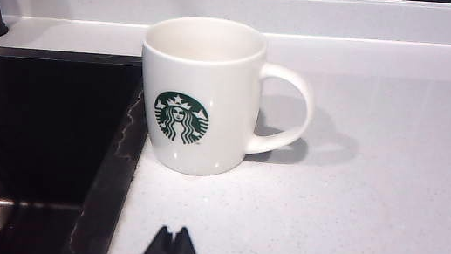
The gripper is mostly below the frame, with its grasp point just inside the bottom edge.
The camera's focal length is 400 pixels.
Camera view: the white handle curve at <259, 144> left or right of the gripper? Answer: right
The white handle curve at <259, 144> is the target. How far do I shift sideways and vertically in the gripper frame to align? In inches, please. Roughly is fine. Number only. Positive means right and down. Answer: (1, 4)
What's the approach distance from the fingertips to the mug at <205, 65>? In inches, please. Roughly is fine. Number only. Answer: 6
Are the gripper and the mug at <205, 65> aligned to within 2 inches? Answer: yes
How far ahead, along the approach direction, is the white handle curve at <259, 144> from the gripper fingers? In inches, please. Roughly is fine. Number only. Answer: 6
